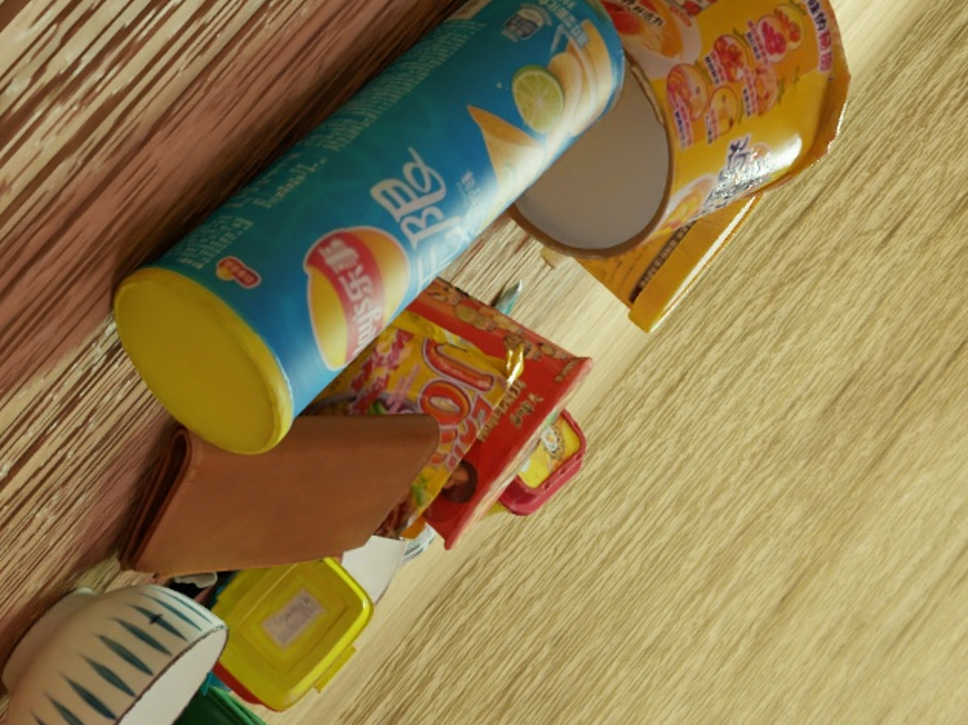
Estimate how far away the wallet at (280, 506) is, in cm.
66.1
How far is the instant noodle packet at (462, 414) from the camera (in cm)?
71.7
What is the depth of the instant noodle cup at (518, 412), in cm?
81.5
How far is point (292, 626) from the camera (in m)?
0.79
